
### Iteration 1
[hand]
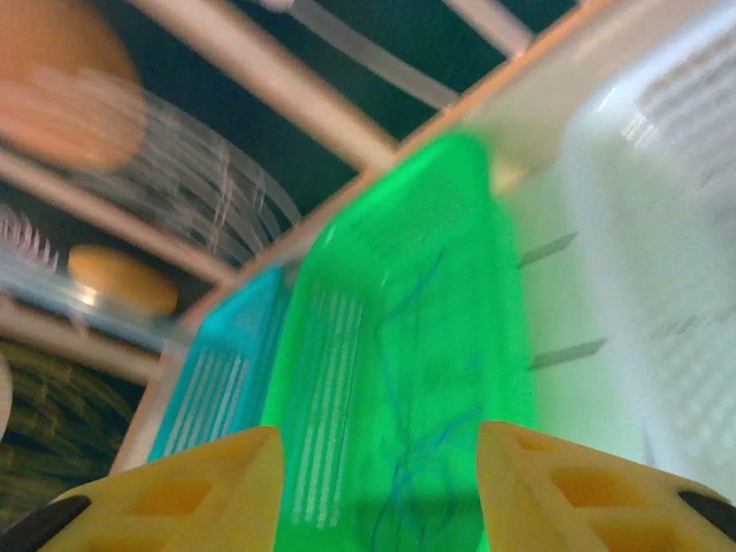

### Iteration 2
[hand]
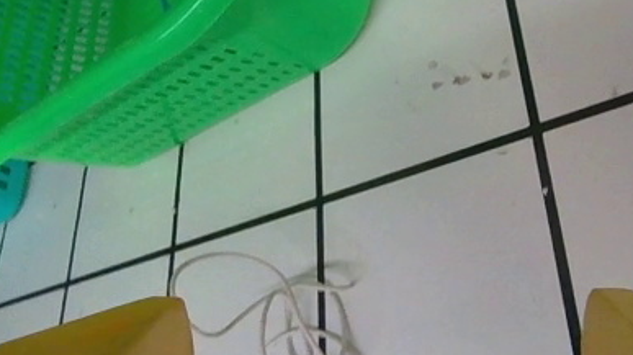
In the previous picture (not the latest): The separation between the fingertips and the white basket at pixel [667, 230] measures 10.4 in.
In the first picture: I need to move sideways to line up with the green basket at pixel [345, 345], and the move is 1.1 in to the left.
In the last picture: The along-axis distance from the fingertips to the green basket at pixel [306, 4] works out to 6.9 in.
